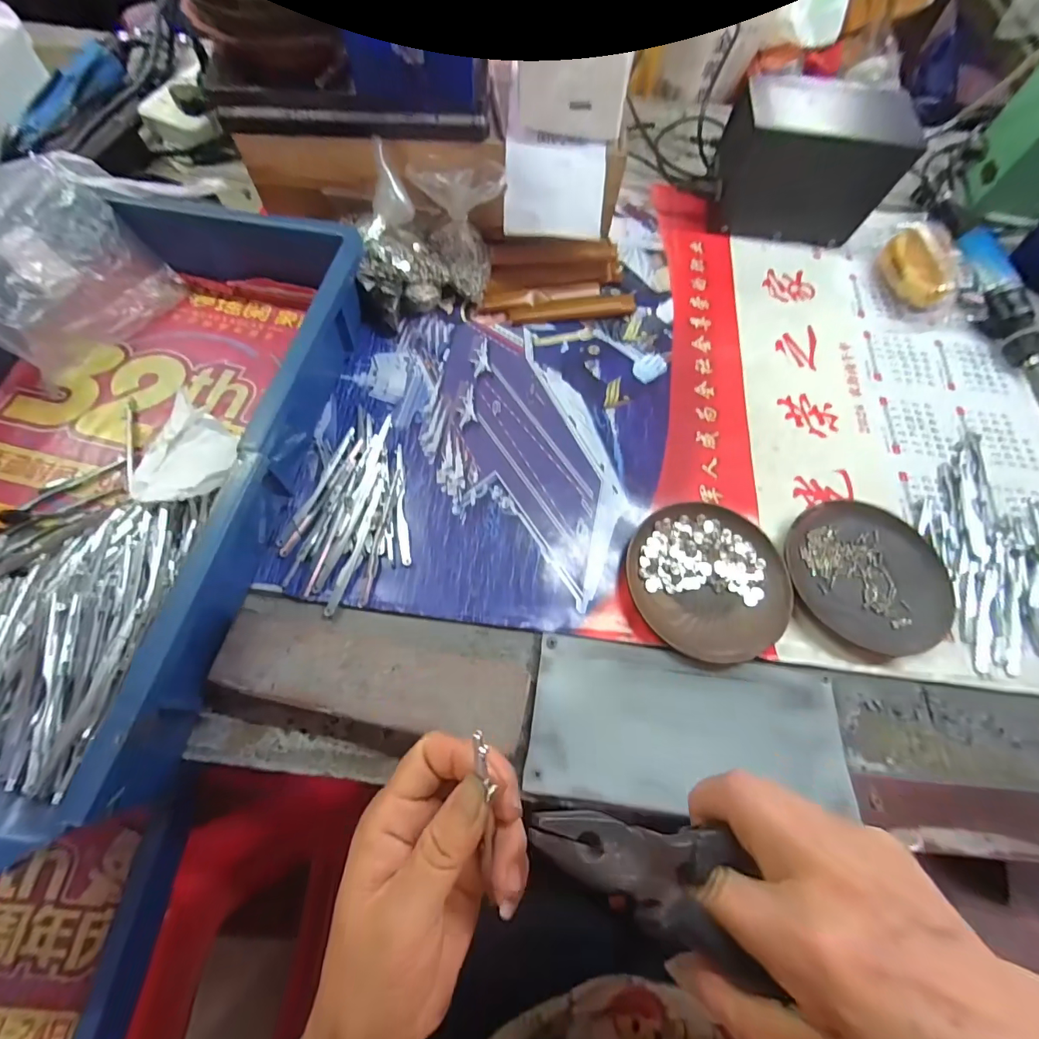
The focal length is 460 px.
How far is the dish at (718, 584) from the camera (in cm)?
33.0
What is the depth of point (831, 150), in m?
0.434
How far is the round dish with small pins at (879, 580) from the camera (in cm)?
33.7
